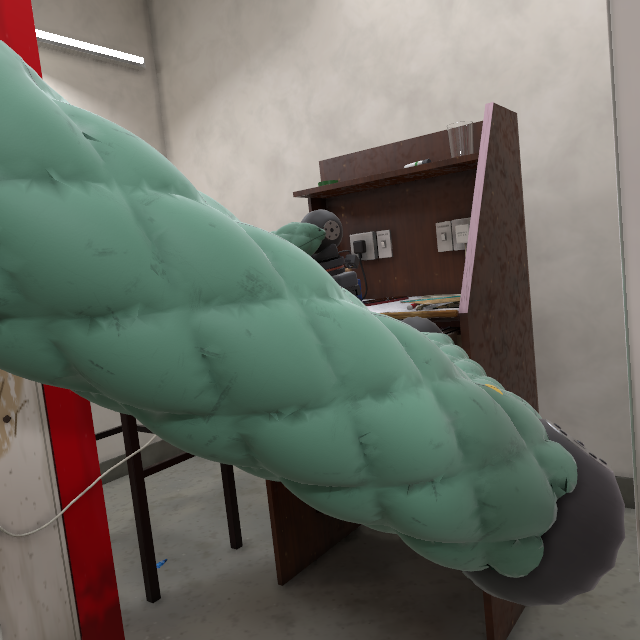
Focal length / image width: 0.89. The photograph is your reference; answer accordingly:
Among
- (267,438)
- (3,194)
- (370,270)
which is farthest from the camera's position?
(370,270)

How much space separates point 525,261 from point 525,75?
769 mm

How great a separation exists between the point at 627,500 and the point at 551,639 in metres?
0.758

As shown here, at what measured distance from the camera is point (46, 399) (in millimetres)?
1160

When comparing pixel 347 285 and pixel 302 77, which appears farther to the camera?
pixel 302 77

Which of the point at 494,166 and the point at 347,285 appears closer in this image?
the point at 347,285

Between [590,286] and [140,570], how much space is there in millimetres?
1691

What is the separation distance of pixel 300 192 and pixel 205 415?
153.8 centimetres

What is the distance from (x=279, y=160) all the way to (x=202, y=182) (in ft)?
1.671

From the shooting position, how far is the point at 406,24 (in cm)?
209.6

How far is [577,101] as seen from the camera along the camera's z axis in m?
1.795

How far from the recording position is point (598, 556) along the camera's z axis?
0.327 meters

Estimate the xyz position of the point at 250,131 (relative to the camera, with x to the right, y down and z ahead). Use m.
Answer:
(-0.317, -0.860, 2.613)

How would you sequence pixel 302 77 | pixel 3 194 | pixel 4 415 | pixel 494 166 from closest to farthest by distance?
pixel 3 194
pixel 4 415
pixel 494 166
pixel 302 77

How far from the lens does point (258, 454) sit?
252mm

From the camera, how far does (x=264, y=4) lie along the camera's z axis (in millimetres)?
2467

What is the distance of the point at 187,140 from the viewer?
2.867 meters

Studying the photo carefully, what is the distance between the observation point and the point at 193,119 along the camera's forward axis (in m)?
2.821

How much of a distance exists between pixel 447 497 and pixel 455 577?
1.461 m

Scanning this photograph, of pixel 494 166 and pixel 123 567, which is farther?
pixel 123 567

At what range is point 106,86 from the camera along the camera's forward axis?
2707 millimetres

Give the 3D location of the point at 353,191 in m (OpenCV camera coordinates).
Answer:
(0.102, -0.393, 1.751)

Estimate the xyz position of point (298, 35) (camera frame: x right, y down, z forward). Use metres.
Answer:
(-0.090, -1.185, 2.384)
